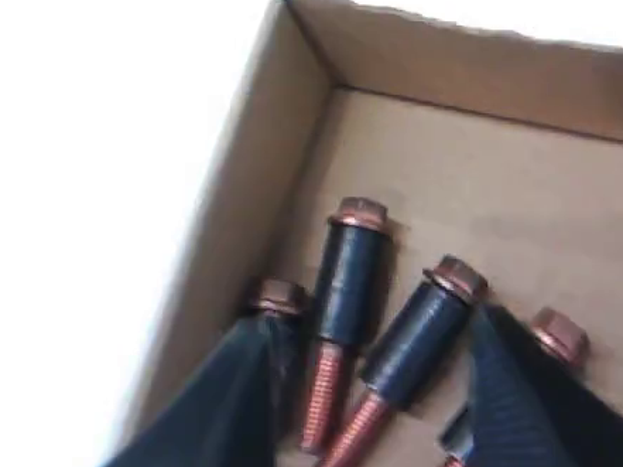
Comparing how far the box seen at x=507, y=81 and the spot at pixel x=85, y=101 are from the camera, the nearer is the box seen at x=507, y=81.
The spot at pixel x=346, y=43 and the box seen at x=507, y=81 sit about 4.8 cm from each other.
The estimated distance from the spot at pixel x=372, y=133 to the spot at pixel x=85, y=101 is 10.5 cm.
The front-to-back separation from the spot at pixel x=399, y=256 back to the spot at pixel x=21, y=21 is 5.8 cm.
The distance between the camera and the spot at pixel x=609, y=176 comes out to 20.0 cm.
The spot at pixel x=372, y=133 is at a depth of 22.2 cm.
